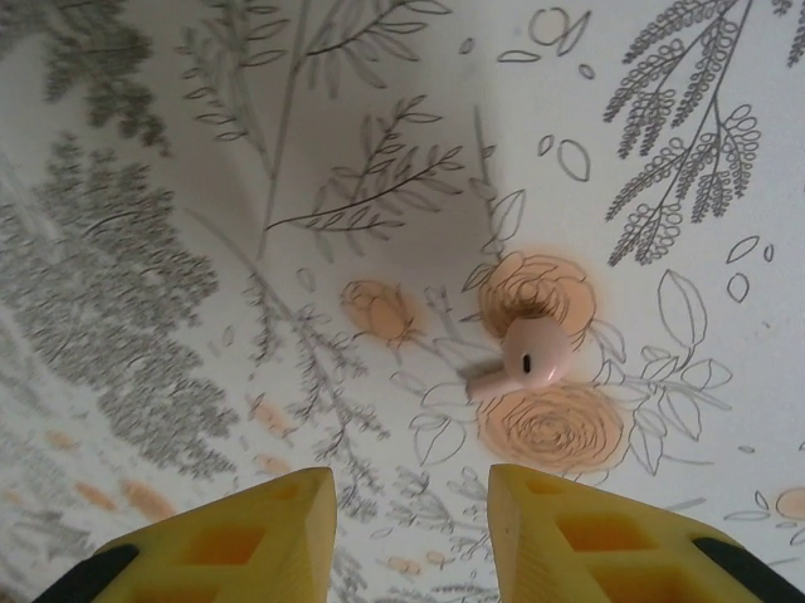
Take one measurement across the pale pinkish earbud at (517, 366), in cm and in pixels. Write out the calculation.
Physical size ~ 1.4 cm
Edges: (510, 326), (522, 389)
Apparent size = sqrt((522 - 510)**2 + (389 - 326)**2) = 64 px
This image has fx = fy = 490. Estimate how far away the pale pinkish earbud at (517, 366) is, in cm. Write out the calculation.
Distance = focal length * physical size / apparent size = 490 * 1.4 / 64 = 10.7 cm
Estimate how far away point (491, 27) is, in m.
0.08
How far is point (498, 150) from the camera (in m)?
0.10
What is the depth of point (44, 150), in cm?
12.7
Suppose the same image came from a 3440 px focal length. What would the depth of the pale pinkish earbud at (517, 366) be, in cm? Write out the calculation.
Distance = focal length * physical size / apparent size = 3440 * 1.4 / 64 = 75.2 cm
